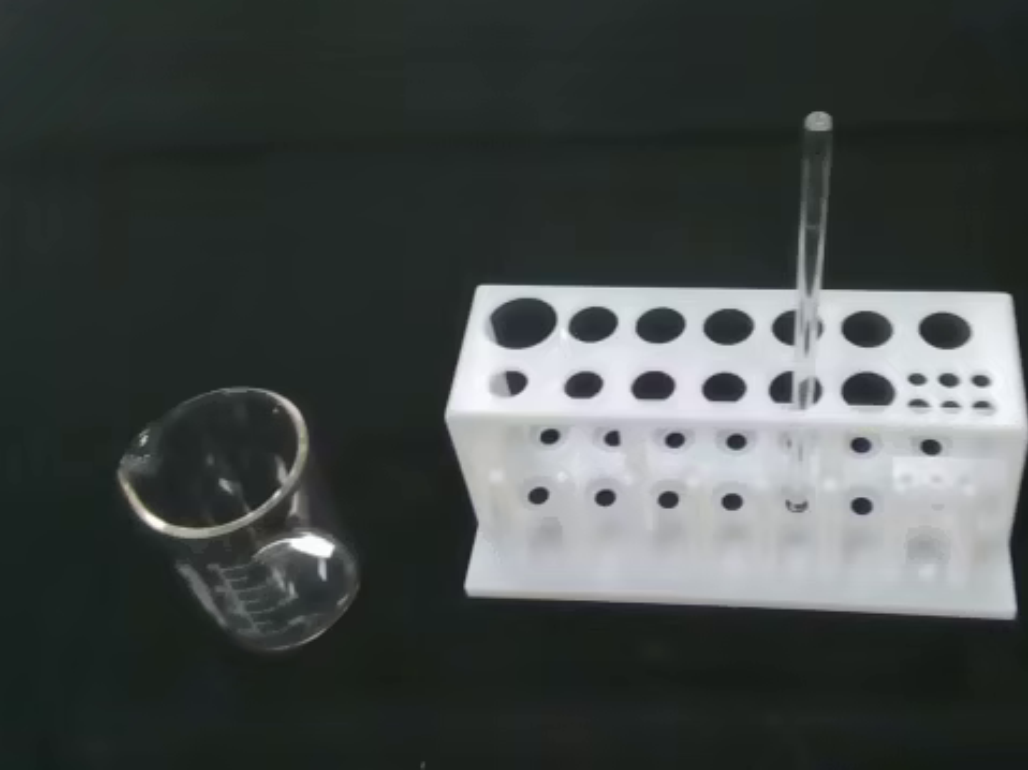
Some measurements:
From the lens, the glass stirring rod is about 388 mm away.
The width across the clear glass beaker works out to 61 mm.
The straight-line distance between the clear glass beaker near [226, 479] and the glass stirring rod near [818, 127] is 298 mm.
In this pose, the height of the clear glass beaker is 97 mm.
